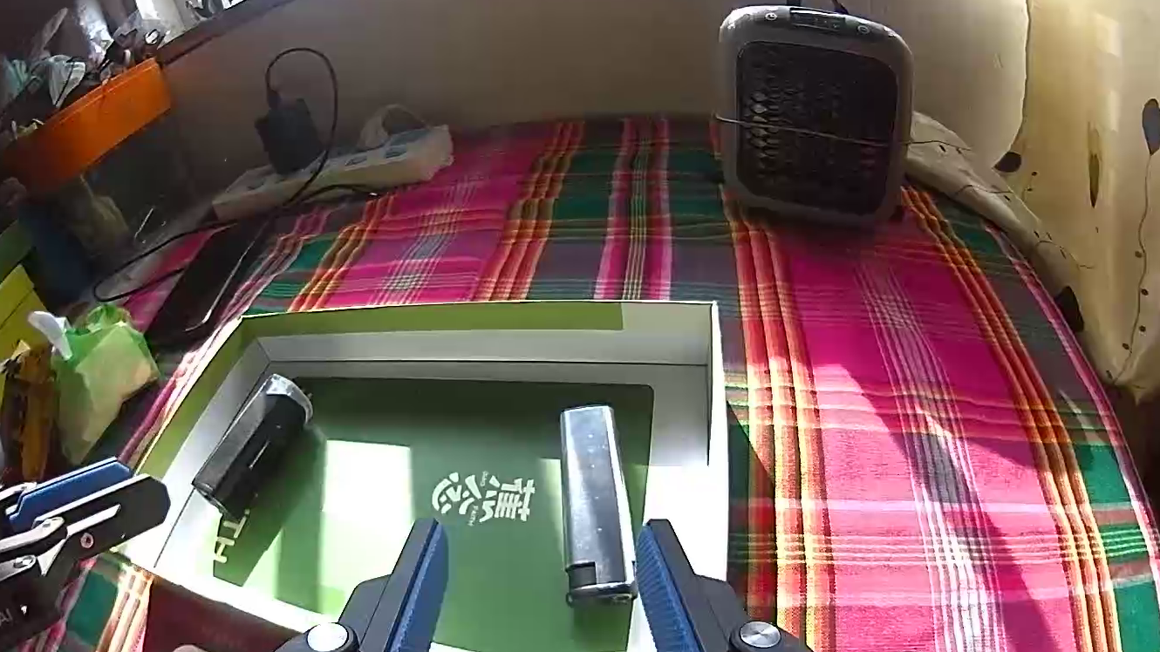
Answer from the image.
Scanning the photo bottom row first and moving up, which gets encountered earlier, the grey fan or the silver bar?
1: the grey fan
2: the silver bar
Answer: 2
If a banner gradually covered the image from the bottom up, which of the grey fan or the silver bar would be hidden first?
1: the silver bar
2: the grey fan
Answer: 1
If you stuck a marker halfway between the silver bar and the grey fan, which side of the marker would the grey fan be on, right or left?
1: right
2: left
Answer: 1
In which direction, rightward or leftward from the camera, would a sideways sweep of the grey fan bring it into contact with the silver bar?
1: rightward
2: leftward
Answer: 2
